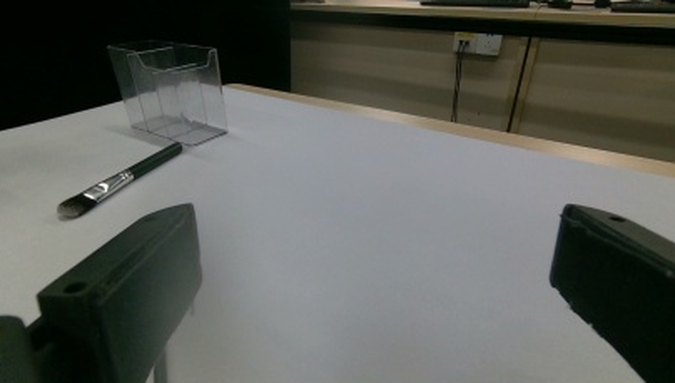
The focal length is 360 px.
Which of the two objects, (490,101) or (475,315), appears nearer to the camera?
(475,315)

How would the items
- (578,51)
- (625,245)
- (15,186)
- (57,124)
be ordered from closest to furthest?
1. (625,245)
2. (15,186)
3. (57,124)
4. (578,51)

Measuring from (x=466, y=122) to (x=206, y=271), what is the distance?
1.451 m

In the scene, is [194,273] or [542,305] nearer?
[194,273]

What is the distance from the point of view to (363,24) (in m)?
1.530

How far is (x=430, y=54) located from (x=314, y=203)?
4.350 ft

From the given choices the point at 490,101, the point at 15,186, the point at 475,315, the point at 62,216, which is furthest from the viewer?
the point at 490,101

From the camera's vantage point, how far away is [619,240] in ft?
0.224

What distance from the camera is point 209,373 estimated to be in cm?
18.1

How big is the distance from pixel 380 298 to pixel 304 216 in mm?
104

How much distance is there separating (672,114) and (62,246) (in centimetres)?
161.8

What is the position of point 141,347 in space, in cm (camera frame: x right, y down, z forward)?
(-3.6, 2.8, 6.6)

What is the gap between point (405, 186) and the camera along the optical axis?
34.2 centimetres

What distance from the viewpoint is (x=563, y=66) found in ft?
4.147

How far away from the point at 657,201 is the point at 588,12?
1.153 m

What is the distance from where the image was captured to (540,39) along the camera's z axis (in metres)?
1.266

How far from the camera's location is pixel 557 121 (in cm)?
135.3

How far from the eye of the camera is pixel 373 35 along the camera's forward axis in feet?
5.032

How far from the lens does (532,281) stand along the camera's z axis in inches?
9.12

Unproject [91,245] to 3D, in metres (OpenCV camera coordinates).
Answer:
(-0.183, 0.040, 0.270)

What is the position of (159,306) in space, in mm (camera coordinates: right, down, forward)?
(-35, 23, 71)

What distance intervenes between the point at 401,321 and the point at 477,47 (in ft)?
4.530

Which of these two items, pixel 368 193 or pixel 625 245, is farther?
pixel 368 193
